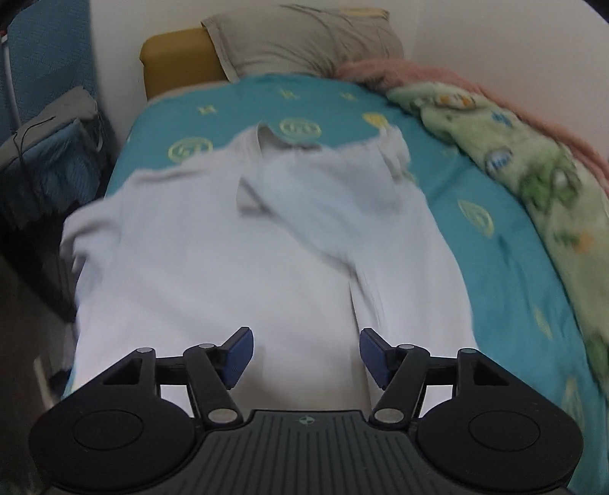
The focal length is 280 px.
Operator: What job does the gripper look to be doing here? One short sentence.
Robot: It seems to be folding or spreading out a white garment.
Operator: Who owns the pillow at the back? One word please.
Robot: Unknown
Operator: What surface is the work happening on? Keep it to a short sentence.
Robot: It's on a bed with a teal patterned sheet.
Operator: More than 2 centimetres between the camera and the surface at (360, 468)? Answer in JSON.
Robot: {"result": true}
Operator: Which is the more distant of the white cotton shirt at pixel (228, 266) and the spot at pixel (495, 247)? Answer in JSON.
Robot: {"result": "spot at pixel (495, 247)"}
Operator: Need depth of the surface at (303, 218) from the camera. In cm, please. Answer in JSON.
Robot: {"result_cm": 28.2}
